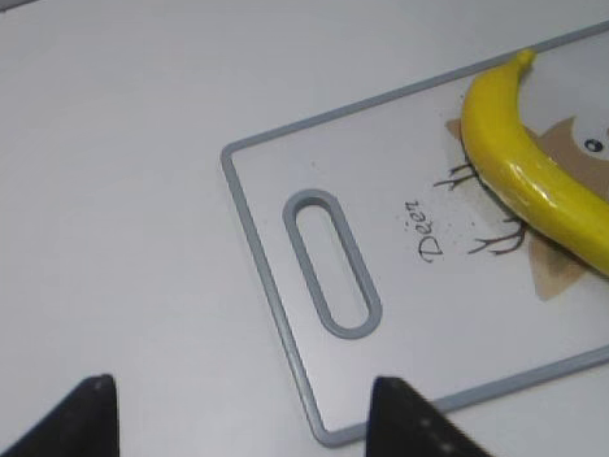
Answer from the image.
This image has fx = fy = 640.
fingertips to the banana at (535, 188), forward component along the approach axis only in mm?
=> approximately 275 millimeters
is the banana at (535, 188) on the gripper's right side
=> yes
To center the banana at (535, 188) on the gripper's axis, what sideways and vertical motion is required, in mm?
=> 180 millimeters right, 25 millimeters down
